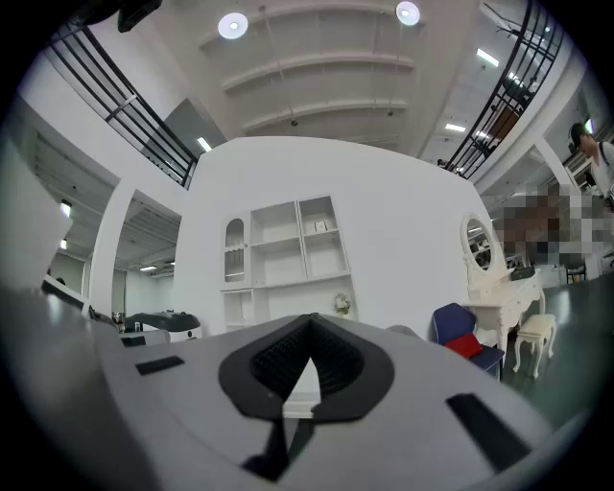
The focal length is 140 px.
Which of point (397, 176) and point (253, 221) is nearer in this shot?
point (253, 221)

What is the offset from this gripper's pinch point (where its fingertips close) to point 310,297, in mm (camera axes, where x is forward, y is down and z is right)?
(1020, 378, 14)

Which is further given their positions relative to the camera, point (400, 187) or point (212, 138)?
point (212, 138)

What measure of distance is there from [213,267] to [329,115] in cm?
492.6

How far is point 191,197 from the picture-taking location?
1709 mm

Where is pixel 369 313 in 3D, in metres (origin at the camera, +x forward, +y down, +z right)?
(1.016, 0.534, 0.466)

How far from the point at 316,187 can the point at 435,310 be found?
62.41 inches

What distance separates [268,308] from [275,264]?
38.0 centimetres

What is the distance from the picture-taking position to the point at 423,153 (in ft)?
12.711

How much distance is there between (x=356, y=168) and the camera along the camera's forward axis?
1.457 m

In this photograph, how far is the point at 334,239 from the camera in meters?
1.190

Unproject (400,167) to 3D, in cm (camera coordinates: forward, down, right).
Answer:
(140.8, -88.9, 105.2)

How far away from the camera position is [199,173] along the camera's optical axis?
6.181ft

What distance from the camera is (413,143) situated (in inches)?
153.83

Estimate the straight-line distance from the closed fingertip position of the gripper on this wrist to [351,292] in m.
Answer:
0.977

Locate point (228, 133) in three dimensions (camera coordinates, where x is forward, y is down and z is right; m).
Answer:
(3.052, -2.963, -2.160)

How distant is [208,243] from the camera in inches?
55.33

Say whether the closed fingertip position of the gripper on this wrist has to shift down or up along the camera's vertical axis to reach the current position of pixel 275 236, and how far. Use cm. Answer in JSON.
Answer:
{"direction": "up", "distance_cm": 12.5}

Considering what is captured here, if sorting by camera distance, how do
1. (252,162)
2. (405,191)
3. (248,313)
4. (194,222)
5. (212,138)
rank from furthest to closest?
(212,138), (252,162), (194,222), (405,191), (248,313)

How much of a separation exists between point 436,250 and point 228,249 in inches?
71.00

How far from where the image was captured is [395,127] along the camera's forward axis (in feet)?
12.299

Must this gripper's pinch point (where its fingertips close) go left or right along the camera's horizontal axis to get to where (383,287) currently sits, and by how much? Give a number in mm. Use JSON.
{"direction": "right", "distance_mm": 593}

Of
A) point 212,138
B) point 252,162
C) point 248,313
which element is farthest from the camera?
point 212,138

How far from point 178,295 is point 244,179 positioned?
1.572 m

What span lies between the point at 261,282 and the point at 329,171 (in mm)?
1315

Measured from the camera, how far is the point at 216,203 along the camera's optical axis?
1.570m

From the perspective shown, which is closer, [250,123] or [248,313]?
[248,313]
